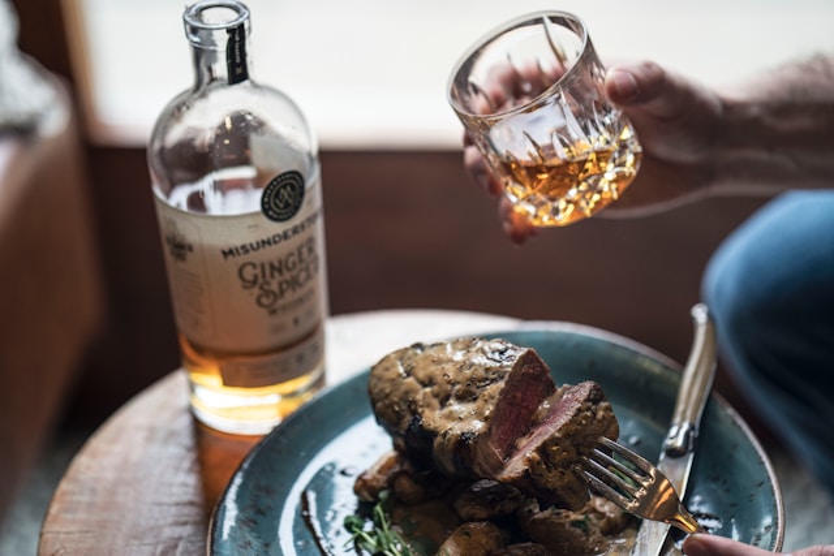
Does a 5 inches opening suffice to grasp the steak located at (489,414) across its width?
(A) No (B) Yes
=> B
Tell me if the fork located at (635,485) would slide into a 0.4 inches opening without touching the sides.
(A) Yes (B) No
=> B
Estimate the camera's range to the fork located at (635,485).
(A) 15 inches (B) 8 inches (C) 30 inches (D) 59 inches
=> C
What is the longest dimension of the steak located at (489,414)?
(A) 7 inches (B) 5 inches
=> B
